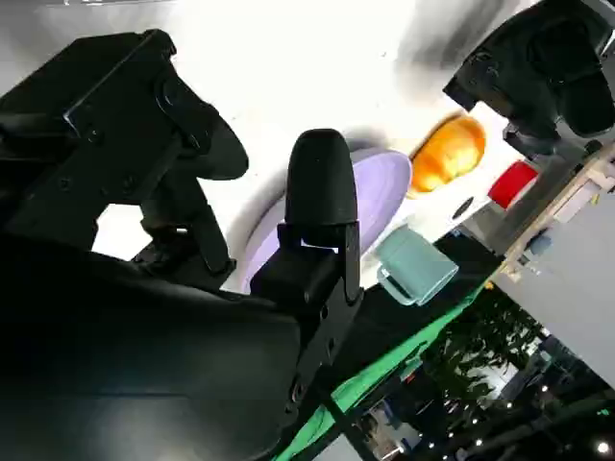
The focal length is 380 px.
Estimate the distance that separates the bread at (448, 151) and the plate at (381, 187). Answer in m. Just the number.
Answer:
0.078
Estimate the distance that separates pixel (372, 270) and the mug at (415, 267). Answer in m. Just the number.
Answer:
0.102
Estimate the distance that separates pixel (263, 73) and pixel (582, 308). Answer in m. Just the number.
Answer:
2.490
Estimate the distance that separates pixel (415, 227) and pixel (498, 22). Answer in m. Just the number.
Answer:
0.329
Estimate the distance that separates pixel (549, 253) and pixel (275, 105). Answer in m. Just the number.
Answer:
2.315
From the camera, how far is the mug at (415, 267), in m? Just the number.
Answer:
0.518
